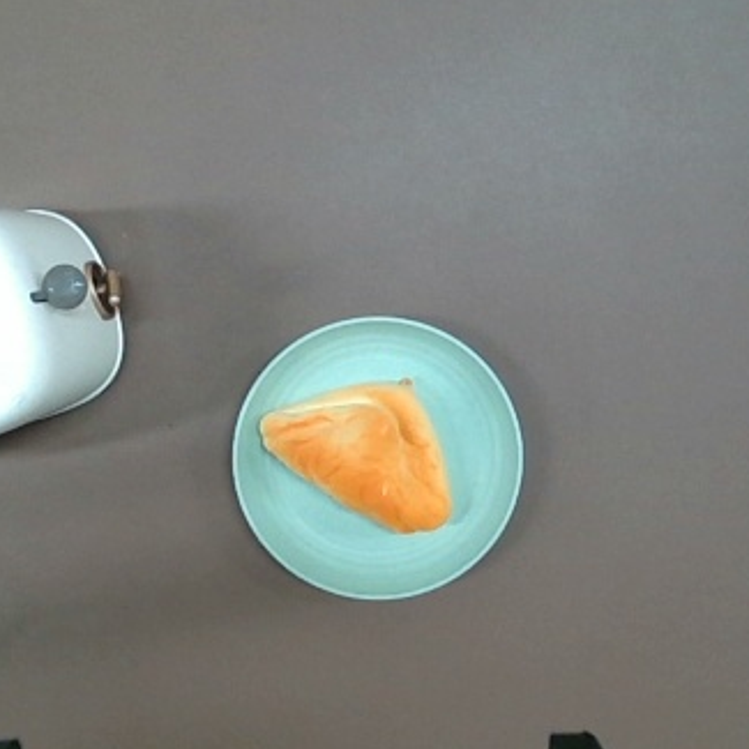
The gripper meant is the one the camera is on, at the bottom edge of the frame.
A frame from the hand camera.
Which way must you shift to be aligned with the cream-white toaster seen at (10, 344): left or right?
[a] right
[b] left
b
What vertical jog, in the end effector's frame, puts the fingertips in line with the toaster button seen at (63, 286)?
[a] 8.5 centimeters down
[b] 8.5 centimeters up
b
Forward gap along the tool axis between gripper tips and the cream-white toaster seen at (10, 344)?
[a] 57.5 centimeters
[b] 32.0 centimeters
b
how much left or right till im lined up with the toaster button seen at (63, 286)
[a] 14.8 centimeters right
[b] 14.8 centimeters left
b
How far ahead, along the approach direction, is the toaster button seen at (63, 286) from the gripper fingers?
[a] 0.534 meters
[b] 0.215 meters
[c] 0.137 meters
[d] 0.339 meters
d
